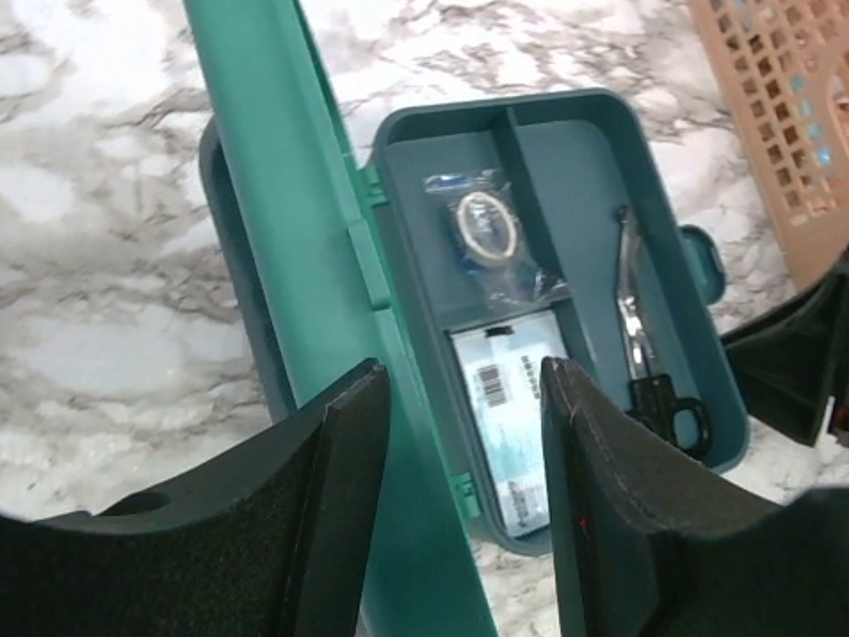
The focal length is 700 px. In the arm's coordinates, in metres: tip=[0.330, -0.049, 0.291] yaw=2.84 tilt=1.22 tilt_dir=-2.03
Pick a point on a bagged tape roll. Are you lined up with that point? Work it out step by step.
Bagged tape roll: at (488, 223)
Spot straight below the gripper: (288, 462)
Error right in the image ≈ 0.072 m
Error up in the image ≈ 0.111 m
Image right, in the arm's axes = (cos(yaw), sin(yaw)) = (cos(2.84), sin(2.84)) = (-0.955, 0.297)
Image up, in the arm's axes = (-sin(yaw), cos(yaw)) = (-0.297, -0.955)
Move = error right * image right + error up * image up = 0.072 * (-0.955, 0.297) + 0.111 * (-0.297, -0.955) = (-0.102, -0.085) m
New position = tip + move = (0.330, -0.049) + (-0.102, -0.085) = (0.228, -0.134) m
Length of the move = sqrt((-0.102)^2 + (-0.085)^2) = 0.133 m
Lined up (within 0.02 m)? 0.133 >= 0.02, so no
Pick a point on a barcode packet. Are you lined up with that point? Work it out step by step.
Barcode packet: at (509, 420)
Spot straight below the gripper: (288, 462)
Error right in the image ≈ 0.087 m
Error up in the image ≈ 0.014 m
Image right, in the arm's axes = (cos(yaw), sin(yaw)) = (cos(2.84), sin(2.84)) = (-0.955, 0.297)
Image up, in the arm's axes = (-sin(yaw), cos(yaw)) = (-0.297, -0.955)
Move = error right * image right + error up * image up = 0.087 * (-0.955, 0.297) + 0.014 * (-0.297, -0.955) = (-0.087, 0.012) m
New position = tip + move = (0.330, -0.049) + (-0.087, 0.012) = (0.243, -0.037) m
Length of the move = sqrt((-0.087)^2 + 0.012^2) = 0.088 m
Lined up (within 0.02 m)? 0.088 >= 0.02, so no
